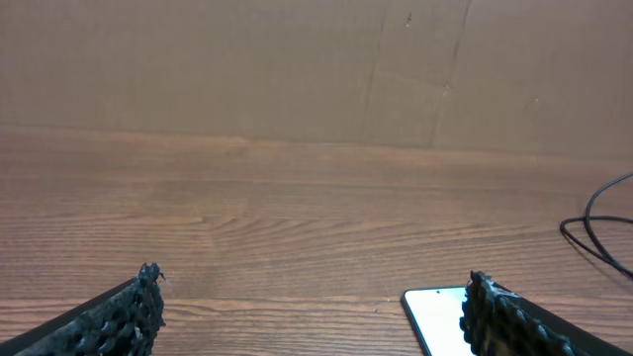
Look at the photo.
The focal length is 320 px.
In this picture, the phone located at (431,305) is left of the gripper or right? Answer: For the phone located at (431,305), it's right.
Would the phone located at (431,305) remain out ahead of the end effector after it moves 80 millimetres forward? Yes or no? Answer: yes
